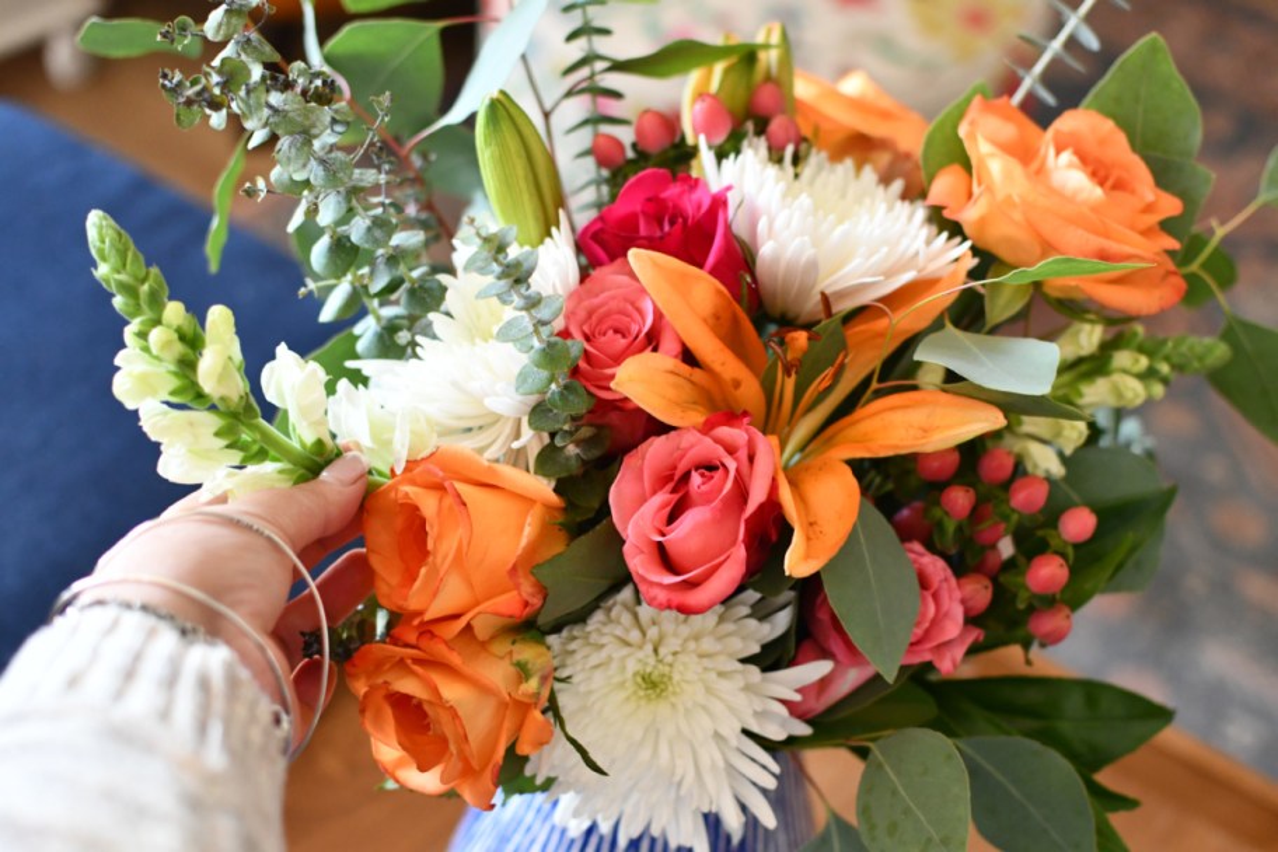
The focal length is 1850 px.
Query: Say whether the point at [287, 486] is located less than 93 cm from the camera that shot this.
Result: Yes
Query: I'd like the distance from the camera to the orange rose at [1062, 203].
Result: Close to 65.2 cm.
Query: Tell me which of the green leaf at [1062, 713] and the orange petal at [907, 426] is more distant from the lens.
Result: The green leaf is further away.
Query: What depth would a depth sensor at the camera report for the seeded eucalyptus sprig at [540, 352]?
Result: It's roughly 59.2 cm from the lens.
